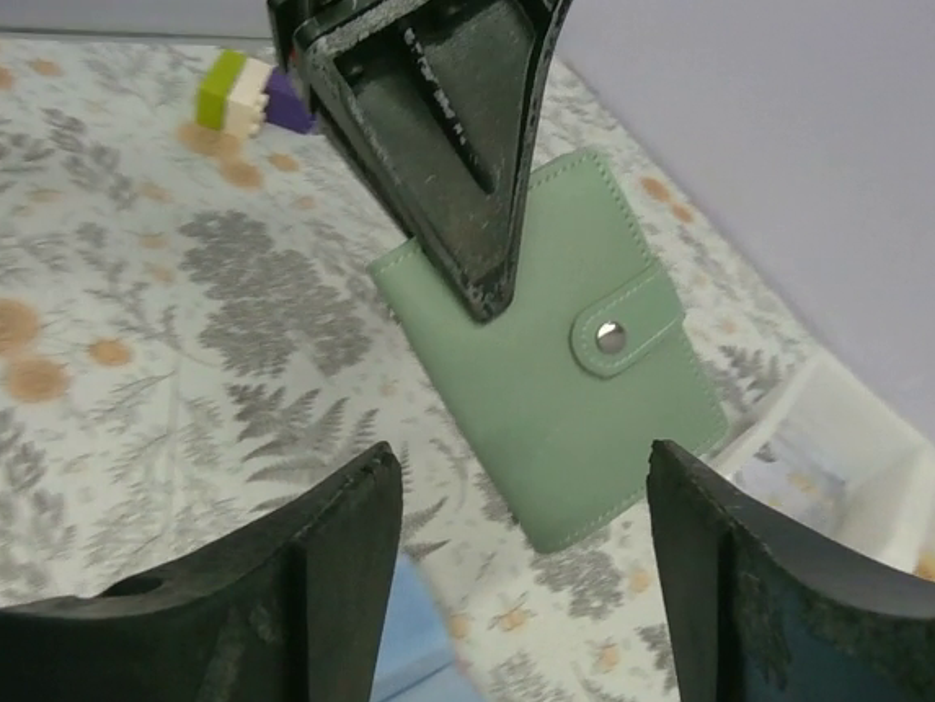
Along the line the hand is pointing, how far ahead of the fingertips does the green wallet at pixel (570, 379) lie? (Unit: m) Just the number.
0.05
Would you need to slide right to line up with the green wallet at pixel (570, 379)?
Yes
